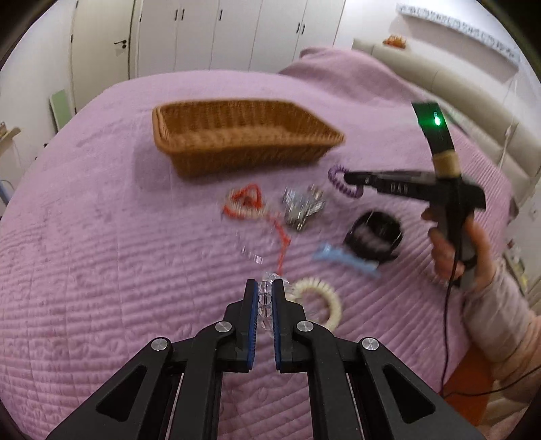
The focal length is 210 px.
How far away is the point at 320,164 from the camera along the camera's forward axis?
350mm

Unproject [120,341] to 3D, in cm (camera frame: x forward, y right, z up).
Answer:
(11.8, -11.5, -8.7)

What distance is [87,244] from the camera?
0.536ft

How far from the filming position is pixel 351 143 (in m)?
0.468

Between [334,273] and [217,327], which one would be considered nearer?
[217,327]

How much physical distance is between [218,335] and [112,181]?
277mm

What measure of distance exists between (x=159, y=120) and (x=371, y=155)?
0.464 metres

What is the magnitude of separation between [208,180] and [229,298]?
0.162 metres

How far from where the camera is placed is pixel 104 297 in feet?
0.449

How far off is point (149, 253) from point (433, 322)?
327mm

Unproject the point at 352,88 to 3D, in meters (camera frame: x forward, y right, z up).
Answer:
(0.945, 0.508, 0.841)

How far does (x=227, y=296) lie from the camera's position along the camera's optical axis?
16.6 centimetres

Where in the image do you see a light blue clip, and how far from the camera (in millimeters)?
(345, 259), 209 millimeters

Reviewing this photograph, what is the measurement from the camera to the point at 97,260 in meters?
0.156

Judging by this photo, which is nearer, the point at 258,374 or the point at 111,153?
the point at 258,374

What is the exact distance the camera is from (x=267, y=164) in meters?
0.305

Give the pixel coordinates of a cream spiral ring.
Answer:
[327,295]

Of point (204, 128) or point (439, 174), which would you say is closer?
point (439, 174)

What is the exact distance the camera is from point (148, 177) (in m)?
0.245
